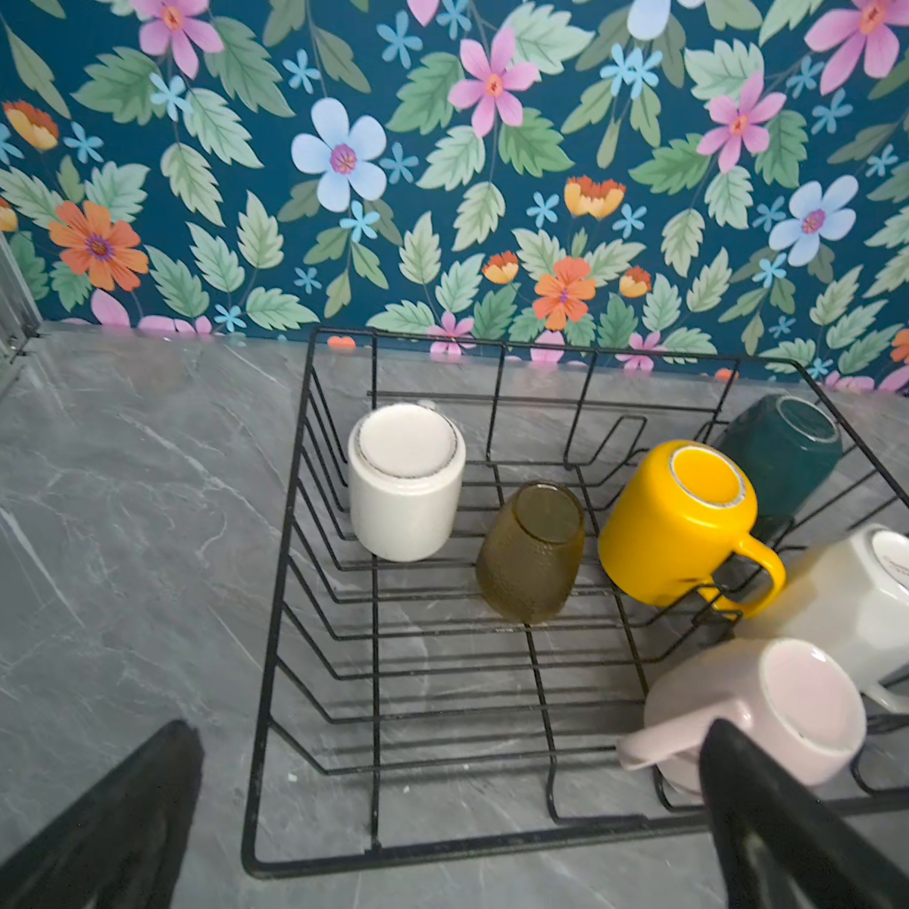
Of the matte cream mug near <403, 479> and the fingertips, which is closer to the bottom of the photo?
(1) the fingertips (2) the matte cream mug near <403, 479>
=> (1)
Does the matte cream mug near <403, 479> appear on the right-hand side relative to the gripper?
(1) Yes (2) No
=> (2)
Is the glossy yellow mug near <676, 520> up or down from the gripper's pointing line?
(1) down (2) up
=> (1)
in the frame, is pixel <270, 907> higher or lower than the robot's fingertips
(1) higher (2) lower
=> (2)
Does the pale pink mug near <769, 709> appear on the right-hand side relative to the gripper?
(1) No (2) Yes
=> (2)
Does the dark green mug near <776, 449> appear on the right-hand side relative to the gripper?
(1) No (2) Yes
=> (2)
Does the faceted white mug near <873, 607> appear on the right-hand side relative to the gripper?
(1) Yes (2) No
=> (1)
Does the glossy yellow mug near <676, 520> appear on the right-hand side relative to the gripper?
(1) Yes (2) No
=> (1)
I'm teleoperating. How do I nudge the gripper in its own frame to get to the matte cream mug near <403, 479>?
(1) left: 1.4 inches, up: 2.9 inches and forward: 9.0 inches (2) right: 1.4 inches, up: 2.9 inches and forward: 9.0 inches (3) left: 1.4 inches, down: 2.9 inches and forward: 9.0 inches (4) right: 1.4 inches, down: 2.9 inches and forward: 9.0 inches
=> (3)
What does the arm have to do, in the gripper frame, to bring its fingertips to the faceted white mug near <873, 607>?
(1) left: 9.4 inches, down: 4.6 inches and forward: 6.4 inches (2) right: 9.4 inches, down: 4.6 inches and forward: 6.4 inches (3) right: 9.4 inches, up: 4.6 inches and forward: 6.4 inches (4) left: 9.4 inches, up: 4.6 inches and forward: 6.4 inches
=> (2)
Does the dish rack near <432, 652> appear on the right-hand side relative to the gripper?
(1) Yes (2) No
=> (2)
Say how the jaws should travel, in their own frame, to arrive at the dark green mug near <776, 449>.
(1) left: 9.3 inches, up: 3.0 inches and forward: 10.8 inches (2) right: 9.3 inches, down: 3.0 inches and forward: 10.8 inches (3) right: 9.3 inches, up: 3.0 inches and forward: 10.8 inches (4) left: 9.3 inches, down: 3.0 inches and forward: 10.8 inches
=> (2)
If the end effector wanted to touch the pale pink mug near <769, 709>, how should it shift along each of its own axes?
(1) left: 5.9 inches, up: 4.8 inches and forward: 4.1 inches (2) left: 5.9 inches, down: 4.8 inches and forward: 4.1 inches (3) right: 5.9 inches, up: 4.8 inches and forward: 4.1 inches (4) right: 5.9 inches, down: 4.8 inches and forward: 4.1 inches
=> (4)
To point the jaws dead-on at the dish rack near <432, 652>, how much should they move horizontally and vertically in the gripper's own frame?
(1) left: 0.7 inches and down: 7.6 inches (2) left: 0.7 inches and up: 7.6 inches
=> (1)
